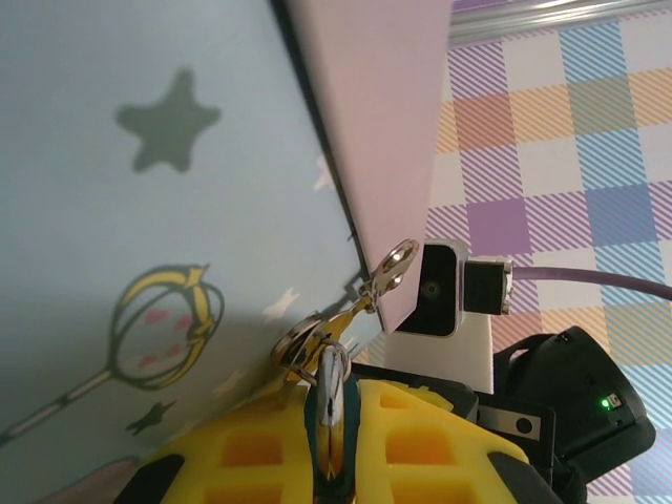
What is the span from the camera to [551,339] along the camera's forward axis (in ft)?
0.77

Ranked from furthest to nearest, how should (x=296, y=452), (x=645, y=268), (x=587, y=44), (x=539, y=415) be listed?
(x=587, y=44) > (x=645, y=268) > (x=539, y=415) > (x=296, y=452)

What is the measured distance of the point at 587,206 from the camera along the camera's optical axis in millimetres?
625

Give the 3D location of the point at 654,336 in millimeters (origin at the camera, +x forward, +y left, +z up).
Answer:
(588, -469, -120)

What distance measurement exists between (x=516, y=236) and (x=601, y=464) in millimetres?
466

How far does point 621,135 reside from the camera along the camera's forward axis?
2.061 feet

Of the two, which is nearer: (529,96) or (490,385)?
(490,385)

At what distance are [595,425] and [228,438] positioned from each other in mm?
214

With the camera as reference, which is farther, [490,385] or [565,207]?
[565,207]

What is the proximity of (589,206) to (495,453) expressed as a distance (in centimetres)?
68.2

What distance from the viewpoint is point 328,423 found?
6.3 cm

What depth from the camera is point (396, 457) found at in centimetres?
6.3

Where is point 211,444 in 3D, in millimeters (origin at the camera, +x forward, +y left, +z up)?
(67, 19, -31)

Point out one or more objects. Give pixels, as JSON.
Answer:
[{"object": "pale-blue cartoon tin", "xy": [158, 210]}]

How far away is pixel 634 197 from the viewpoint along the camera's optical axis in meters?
0.61

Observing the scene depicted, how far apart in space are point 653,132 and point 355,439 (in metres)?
0.77

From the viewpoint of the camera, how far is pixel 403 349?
0.20 m

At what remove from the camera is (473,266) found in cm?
18.2
